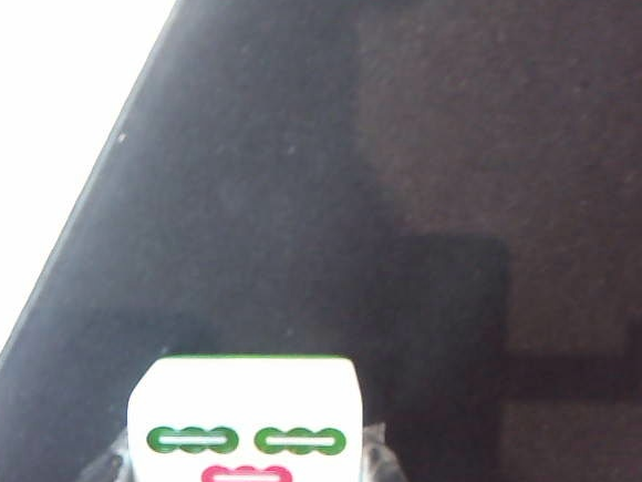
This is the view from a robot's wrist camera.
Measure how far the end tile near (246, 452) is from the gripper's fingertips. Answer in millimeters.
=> 3 millimeters
